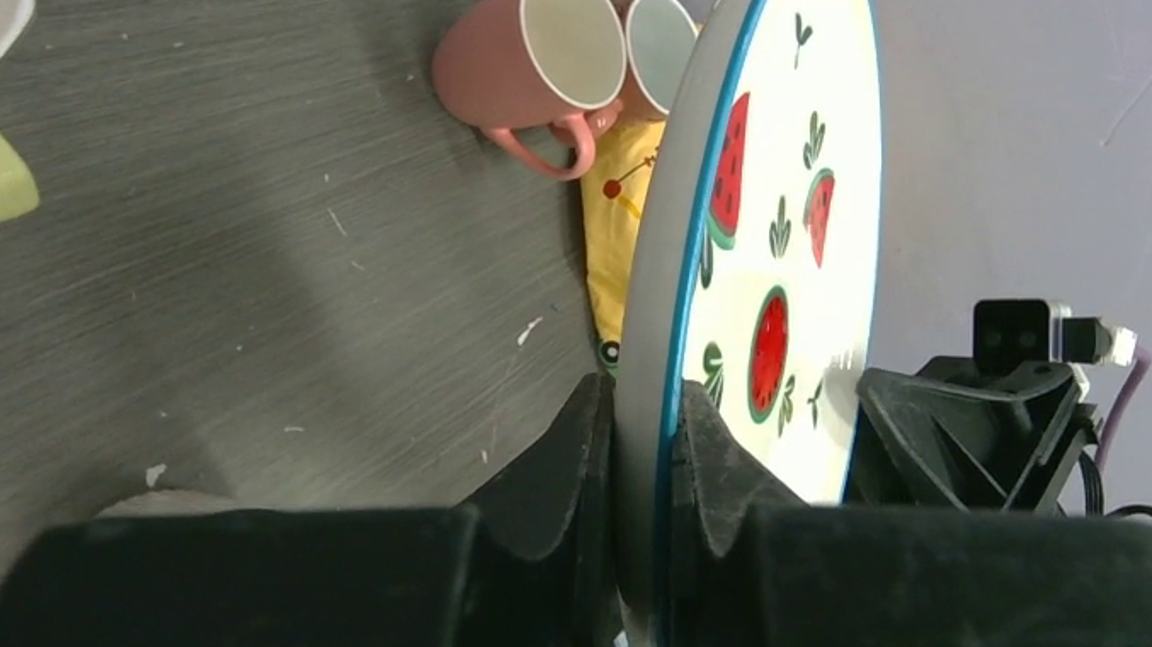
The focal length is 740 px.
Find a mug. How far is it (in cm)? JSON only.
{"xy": [526, 67], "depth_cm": 39.5}
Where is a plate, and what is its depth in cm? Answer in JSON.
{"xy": [752, 274], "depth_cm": 19.7}
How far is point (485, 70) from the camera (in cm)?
41.7
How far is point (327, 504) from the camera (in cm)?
39.2
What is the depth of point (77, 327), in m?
0.315
